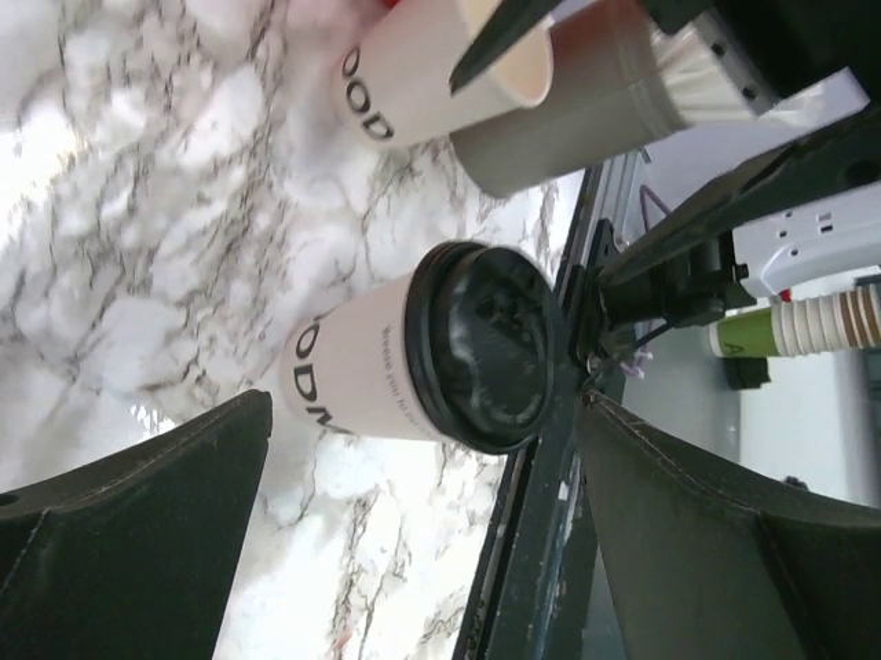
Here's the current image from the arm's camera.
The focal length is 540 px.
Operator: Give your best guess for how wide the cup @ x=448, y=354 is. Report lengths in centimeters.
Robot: 7.9 cm
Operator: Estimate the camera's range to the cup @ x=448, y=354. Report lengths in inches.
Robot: It's about 7.5 in away.
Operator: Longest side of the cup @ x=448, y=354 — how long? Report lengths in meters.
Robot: It's about 0.123 m long.
